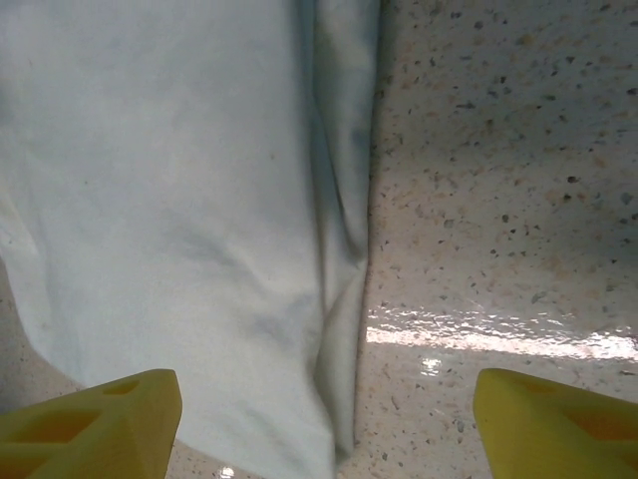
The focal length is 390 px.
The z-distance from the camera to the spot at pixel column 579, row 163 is 4 in.
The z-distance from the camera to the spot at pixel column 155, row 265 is 8 in.
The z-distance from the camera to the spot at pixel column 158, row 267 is 8 in.
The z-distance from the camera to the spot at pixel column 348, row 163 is 6 in.
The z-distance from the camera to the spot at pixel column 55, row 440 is 3 in.
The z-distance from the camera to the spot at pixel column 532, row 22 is 4 in.
